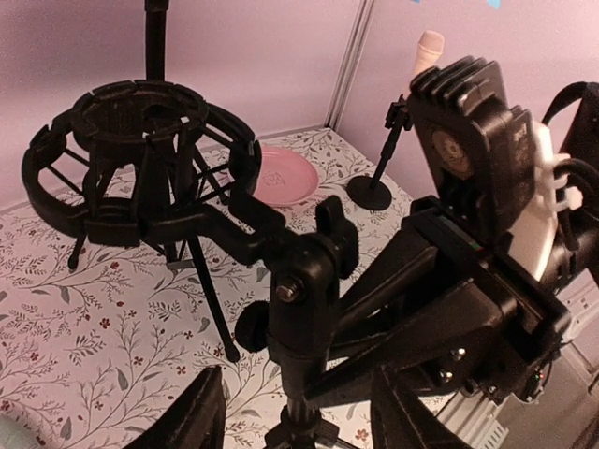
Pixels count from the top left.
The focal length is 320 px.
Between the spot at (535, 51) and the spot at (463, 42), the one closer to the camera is the spot at (535, 51).
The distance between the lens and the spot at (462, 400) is 41.4 cm.
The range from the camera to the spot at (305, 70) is 76.8 cm.
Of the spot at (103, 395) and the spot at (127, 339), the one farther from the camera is the spot at (127, 339).
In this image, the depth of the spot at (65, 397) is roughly 30.3 cm.
